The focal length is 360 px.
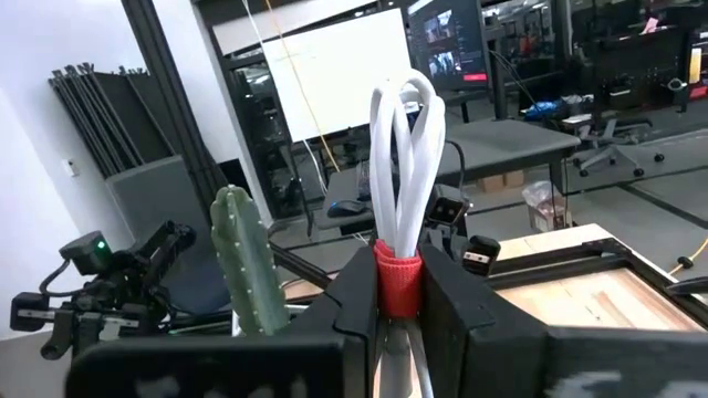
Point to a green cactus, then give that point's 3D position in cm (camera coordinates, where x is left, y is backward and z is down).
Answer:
(246, 260), at (14.0, -43.3, 7.3)

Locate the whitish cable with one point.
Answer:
(403, 166)

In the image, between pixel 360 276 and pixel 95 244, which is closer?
pixel 360 276

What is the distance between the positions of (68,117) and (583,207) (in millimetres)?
3987

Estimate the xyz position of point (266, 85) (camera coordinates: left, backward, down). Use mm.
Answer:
(940, -3512, -1126)

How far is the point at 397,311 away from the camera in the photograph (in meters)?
0.091

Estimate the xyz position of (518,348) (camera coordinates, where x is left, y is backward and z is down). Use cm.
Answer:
(-1.9, -4.4, 1.8)

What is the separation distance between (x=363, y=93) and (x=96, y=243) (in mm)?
2892

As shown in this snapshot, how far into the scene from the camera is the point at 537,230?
102.09 inches

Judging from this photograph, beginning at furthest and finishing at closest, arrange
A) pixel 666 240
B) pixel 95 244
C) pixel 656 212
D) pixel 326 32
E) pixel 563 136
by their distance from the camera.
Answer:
pixel 326 32, pixel 656 212, pixel 666 240, pixel 563 136, pixel 95 244

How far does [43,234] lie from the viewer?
8.350ft

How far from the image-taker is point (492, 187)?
3437 millimetres

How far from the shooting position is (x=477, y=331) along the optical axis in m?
0.059

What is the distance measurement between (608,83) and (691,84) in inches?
18.05

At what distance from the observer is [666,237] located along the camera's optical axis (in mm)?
2189

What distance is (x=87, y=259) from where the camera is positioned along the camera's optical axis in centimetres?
64.6

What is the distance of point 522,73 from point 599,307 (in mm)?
3201

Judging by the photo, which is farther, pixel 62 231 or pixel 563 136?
pixel 62 231

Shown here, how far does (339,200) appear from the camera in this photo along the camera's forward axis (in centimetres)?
119.8
